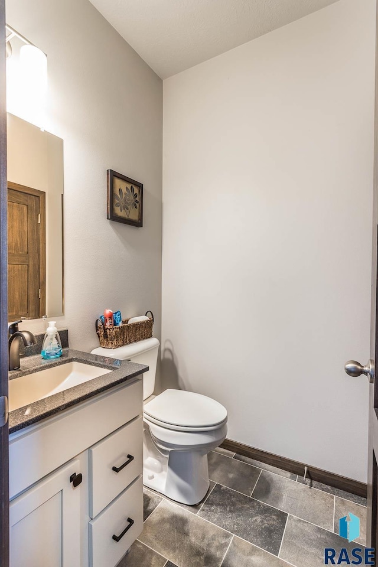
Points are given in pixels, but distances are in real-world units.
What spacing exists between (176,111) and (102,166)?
89cm

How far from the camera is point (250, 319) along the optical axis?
1814 mm

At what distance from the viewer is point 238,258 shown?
1.84 meters

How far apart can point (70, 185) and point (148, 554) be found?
5.76 ft

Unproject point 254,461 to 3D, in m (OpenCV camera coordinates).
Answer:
(0.43, 1.17, 1.80)

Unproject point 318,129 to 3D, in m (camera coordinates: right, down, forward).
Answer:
(0.75, -0.89, 1.58)

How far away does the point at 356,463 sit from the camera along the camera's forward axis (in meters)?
1.53

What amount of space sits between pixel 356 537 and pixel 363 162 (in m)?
1.87

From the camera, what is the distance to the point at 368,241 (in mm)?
1474

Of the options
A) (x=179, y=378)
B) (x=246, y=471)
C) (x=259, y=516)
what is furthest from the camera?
(x=179, y=378)

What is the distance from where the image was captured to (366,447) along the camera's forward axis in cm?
152

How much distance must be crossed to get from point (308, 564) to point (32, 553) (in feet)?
3.61

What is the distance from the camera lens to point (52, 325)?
125cm

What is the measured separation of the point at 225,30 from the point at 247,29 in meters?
0.13

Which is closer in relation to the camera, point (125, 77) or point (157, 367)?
point (125, 77)

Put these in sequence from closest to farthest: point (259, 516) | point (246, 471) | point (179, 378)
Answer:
1. point (259, 516)
2. point (246, 471)
3. point (179, 378)

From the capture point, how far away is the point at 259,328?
5.86 feet

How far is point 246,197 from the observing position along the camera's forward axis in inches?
71.2

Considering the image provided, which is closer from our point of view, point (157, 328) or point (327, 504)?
point (327, 504)

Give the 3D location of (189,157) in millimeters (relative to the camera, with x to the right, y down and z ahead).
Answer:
(2, -935, 2033)

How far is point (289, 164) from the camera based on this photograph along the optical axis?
5.47ft

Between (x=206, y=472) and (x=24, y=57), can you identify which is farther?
(x=206, y=472)

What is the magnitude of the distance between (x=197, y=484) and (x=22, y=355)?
1114 mm
